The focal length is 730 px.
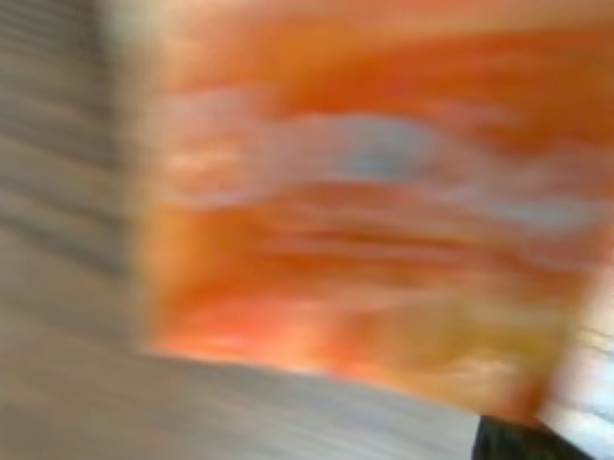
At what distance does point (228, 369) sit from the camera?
0.425ft

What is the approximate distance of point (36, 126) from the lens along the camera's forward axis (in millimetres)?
102

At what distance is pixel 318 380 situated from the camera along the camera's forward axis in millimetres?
129

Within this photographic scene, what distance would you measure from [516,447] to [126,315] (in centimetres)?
6.6

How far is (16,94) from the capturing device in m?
0.100

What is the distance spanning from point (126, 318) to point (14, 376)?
30 millimetres

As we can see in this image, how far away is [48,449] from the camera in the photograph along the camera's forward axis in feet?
0.485

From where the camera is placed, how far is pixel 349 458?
0.141 meters

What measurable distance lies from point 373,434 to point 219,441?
0.029 metres

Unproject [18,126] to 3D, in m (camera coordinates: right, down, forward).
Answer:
(-0.043, -0.015, 0.103)

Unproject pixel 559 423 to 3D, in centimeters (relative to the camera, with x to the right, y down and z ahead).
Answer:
(4.1, 3.2, 13.0)

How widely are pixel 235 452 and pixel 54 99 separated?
7.8cm

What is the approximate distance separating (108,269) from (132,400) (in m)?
0.032

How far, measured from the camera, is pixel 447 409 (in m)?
0.131

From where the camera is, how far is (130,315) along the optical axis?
12.3 centimetres

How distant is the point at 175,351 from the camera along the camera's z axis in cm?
12.8

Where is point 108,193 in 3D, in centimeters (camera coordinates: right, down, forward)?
(-3.1, -0.6, 10.9)
